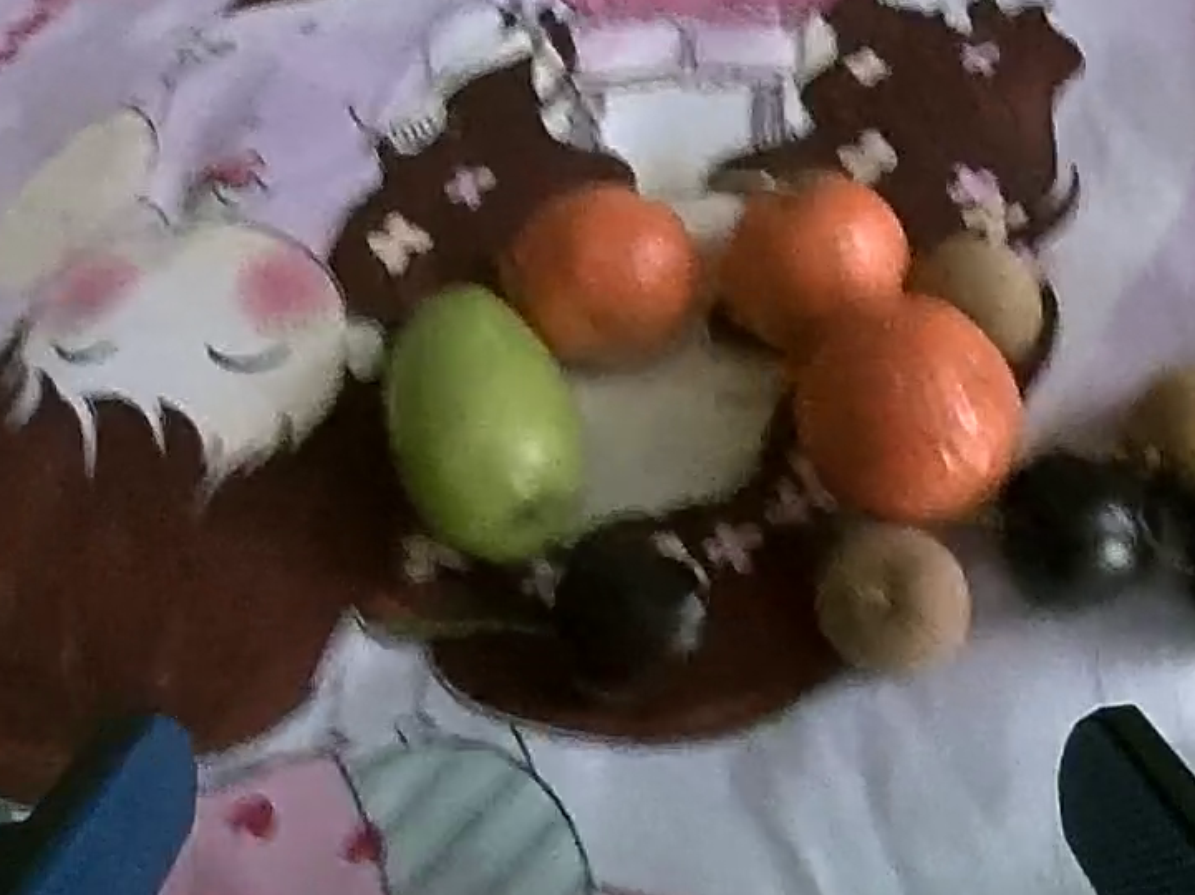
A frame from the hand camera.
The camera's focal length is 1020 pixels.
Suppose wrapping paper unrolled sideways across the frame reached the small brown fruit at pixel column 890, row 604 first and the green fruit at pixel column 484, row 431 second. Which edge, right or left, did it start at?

Right

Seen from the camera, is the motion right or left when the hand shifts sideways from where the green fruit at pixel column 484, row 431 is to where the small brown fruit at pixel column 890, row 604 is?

Right

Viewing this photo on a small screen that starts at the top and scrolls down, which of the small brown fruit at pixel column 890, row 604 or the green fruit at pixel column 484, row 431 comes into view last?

The small brown fruit

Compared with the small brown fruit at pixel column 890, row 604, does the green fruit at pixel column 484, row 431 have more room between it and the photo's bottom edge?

Yes

